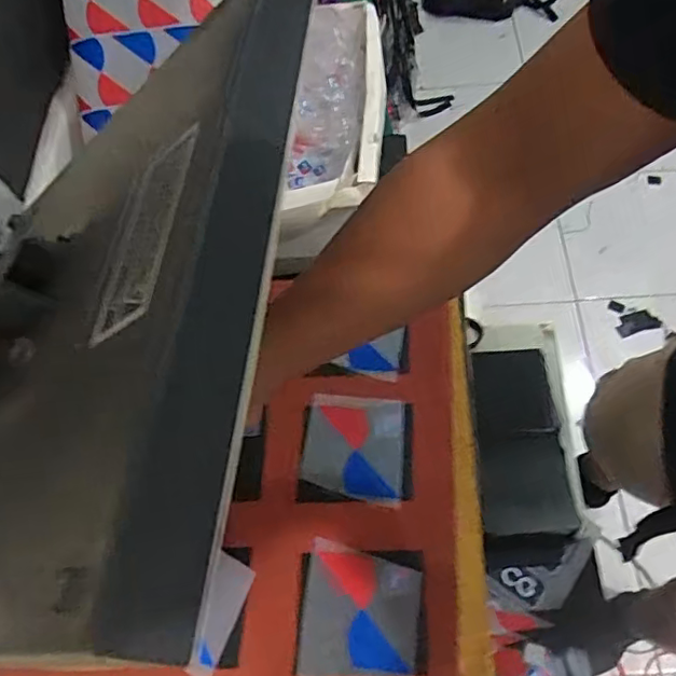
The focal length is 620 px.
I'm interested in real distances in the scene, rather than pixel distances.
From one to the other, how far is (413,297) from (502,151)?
103 mm

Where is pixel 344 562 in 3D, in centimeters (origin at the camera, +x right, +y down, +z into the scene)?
(0.6, 18.2, 49.7)

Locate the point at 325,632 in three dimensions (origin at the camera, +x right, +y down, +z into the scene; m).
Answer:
(-0.009, 0.227, 0.474)

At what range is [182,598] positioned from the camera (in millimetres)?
208

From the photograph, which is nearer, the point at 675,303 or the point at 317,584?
the point at 317,584

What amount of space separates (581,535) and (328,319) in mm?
399

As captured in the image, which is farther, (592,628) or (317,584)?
(592,628)

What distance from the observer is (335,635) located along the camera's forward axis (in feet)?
1.545

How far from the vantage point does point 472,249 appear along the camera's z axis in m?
0.375

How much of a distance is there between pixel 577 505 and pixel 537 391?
132 millimetres

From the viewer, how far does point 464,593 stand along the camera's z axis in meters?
0.483

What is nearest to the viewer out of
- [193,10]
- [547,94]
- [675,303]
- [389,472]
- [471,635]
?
[547,94]

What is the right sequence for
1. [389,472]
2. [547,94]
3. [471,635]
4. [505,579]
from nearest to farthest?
1. [547,94]
2. [471,635]
3. [389,472]
4. [505,579]

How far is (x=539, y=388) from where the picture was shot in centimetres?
69.7

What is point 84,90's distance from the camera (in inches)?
29.97

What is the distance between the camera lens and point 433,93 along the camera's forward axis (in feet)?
6.120

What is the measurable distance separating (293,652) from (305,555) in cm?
7.1

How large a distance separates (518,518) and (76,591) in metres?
0.513

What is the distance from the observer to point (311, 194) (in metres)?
0.675

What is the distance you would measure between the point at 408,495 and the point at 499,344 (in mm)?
279

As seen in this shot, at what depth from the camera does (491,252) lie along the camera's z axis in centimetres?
38.3

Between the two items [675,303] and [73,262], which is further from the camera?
[675,303]

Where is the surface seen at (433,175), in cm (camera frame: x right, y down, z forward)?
(5.8, -9.8, 36.9)
